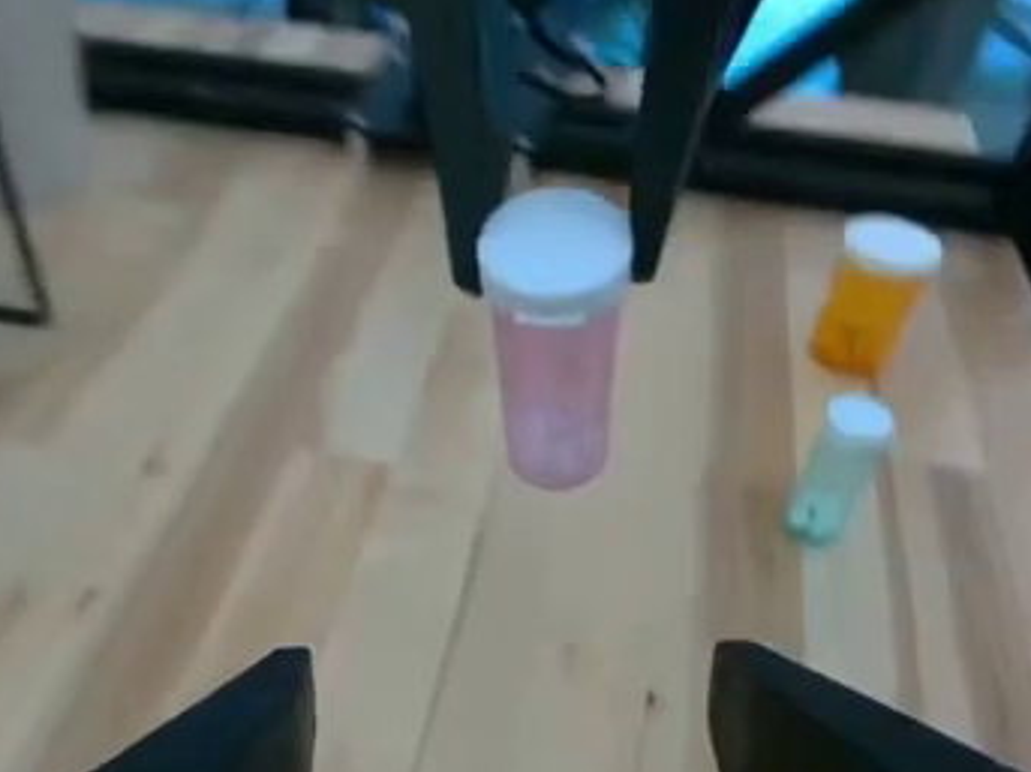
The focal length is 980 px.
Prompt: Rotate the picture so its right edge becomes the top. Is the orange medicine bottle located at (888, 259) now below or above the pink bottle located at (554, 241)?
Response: Above.

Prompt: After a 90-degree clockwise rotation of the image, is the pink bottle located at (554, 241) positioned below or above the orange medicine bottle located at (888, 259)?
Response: Above.

